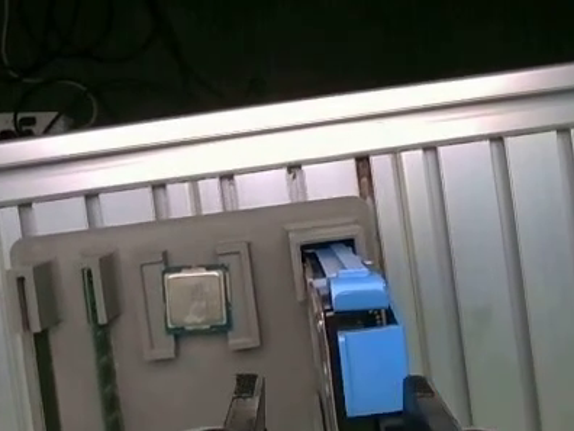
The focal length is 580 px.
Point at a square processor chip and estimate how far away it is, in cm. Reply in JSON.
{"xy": [196, 296], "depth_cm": 31.5}
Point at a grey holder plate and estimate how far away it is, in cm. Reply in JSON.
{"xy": [271, 240], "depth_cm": 32.7}
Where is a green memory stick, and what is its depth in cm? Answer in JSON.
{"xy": [106, 356], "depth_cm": 31.5}
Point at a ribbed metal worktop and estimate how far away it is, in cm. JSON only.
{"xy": [563, 257], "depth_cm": 33.6}
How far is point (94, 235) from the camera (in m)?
0.33
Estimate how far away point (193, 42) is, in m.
1.17
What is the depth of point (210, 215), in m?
0.33
